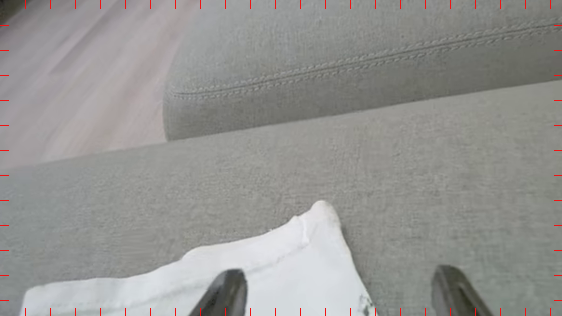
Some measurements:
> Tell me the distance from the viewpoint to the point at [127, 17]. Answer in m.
about 1.958 metres
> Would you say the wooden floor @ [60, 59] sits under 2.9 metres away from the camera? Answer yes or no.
yes
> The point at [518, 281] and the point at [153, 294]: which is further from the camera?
the point at [153, 294]
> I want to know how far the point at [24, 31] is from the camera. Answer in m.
about 2.341 metres
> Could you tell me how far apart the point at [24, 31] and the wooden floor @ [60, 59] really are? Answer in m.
about 0.643 metres
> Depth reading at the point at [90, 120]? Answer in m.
about 1.364 metres
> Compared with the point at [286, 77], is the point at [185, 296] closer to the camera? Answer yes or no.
yes
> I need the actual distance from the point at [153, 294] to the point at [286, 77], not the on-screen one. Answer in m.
about 0.285 metres
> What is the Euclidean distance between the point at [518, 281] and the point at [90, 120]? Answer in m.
about 1.367 metres
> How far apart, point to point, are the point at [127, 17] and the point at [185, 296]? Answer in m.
about 1.949 metres
